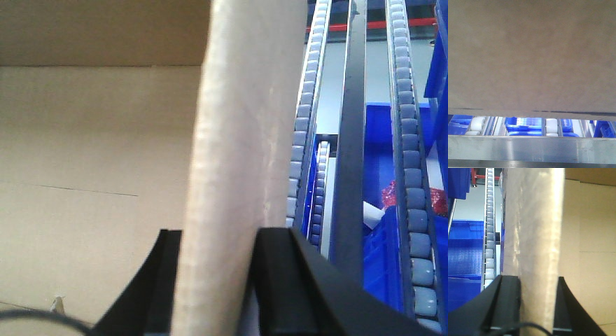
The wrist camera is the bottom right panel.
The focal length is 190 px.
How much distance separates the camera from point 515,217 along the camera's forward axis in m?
0.13

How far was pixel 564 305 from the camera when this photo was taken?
89 millimetres

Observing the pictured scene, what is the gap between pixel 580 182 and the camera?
0.35 metres

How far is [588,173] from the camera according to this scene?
324mm

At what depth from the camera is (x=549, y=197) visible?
7.1cm

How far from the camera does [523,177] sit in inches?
4.50

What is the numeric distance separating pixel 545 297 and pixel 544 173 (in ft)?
0.15

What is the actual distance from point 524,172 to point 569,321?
8.4 cm

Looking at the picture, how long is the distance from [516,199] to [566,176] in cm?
23.3

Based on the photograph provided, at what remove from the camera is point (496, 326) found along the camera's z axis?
76mm

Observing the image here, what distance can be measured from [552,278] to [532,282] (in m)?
0.01

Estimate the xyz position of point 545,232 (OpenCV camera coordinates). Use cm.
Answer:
(0.5, -0.7, 7.2)

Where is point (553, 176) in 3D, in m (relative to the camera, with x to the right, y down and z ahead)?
(0.008, -0.027, 0.070)

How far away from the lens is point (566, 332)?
7.4cm

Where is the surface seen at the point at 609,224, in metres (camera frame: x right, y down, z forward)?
(0.144, -0.051, 0.369)

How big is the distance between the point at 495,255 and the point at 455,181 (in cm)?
27.4

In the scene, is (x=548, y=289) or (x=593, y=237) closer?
(x=548, y=289)

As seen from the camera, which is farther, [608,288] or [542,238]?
[608,288]

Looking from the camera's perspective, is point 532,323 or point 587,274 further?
point 587,274

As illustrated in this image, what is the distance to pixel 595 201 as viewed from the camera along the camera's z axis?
0.35 meters
